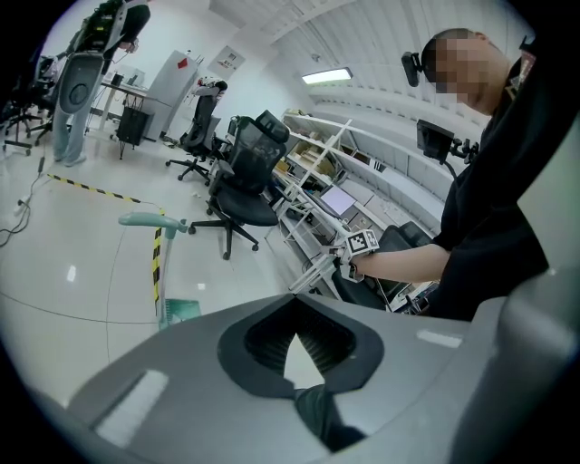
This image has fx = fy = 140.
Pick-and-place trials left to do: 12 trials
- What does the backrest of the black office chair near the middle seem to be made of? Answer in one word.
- Mesh
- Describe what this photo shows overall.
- A tilted, wide-angle view shows a bright workroom with a glossy floor, office chairs and cluttered shelves. A person in dark clothing with a device on their head stands at the right, reaching toward the work area. A large grey surface with a dark opening fills the foreground.
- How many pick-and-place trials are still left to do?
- 12 trials
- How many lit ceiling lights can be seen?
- There is one lit ceiling light.
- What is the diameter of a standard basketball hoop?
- About 46 cm (18 inches)
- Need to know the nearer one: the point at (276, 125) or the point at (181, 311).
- the point at (181, 311)
